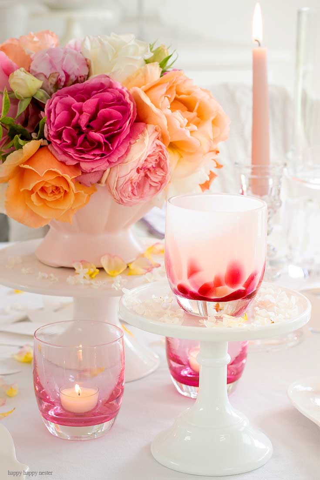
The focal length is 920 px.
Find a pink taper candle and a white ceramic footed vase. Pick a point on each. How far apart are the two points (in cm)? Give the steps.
Pink taper candle: pixel (260, 102), depth ≈ 106.4 cm
White ceramic footed vase: pixel (94, 233), depth ≈ 96.8 cm
Offset in the image plane ≈ 23.8 cm
Depth offset = 106.4 − 96.8 = 9.6 cm
Straight-line distance = √(offset in the image plane² + depth offset²) = √(23.8² + 9.6²) = 25.7 cm
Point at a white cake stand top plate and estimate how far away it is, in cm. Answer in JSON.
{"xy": [191, 327], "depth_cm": 72.8}
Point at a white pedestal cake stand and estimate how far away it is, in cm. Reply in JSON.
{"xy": [212, 407], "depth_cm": 79.6}
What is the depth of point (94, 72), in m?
0.915
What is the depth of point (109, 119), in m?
0.872
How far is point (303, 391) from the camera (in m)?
0.871
